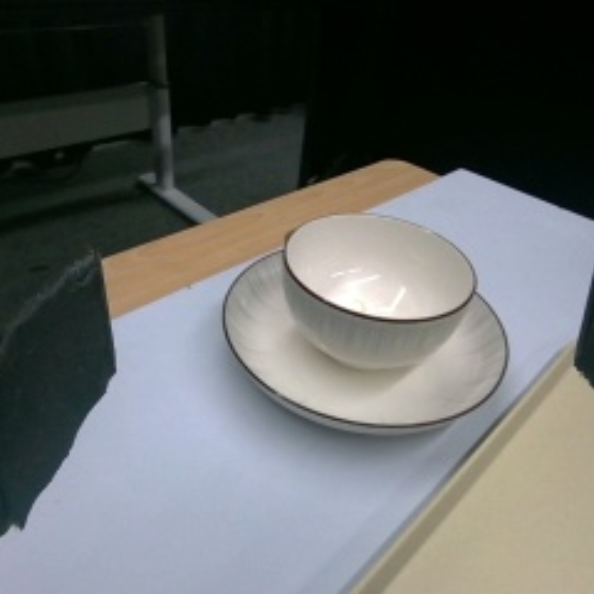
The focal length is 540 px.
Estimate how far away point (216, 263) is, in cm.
47.0
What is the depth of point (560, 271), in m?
0.483
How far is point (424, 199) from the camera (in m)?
0.575
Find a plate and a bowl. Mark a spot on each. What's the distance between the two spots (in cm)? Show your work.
Plate: at (394, 402), depth ~ 32.3 cm
Bowl: at (379, 278), depth ~ 36.9 cm
Difference in the image plane ~ 7.6 cm
Depth difference = 36.9 - 32.3 = 4.6 cm
Straight-line distance = sqrt(difference in the image plane**2 + depth difference**2) = sqrt(7.6**2 + 4.6**2) = 8.9 cm
